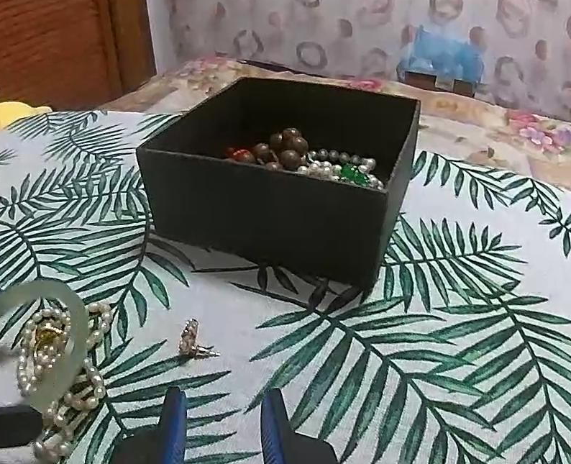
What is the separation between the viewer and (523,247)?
0.243 meters

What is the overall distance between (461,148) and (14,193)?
0.983 m

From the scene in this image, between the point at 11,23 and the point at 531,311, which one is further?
the point at 11,23

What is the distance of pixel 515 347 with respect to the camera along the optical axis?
18.3cm

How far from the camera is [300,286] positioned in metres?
0.216

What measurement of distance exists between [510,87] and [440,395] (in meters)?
2.000

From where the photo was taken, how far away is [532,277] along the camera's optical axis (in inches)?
8.69

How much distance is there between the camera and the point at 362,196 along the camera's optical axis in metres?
0.183

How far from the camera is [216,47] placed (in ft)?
7.157

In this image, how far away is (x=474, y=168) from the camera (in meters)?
0.315

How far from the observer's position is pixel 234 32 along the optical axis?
210.3 centimetres

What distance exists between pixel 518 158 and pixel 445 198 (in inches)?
35.19

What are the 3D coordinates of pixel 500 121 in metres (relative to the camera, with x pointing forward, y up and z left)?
(1.179, 0.339, -0.638)

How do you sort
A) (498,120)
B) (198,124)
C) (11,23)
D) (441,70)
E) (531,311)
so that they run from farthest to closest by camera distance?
(441,70)
(498,120)
(11,23)
(198,124)
(531,311)

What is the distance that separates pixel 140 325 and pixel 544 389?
188 millimetres

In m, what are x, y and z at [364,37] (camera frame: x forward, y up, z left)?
(1.912, 0.911, -0.385)

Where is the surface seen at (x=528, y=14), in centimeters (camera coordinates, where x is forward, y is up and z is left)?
(155.6, 97.5, -107.8)

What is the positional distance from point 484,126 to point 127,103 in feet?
3.287

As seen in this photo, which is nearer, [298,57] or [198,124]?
[198,124]

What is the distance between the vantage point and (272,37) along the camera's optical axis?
2057 millimetres

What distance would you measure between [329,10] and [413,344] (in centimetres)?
202.8

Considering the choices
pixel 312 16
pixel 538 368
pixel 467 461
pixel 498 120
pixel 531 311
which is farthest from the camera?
pixel 312 16

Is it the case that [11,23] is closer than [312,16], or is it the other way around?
[11,23]
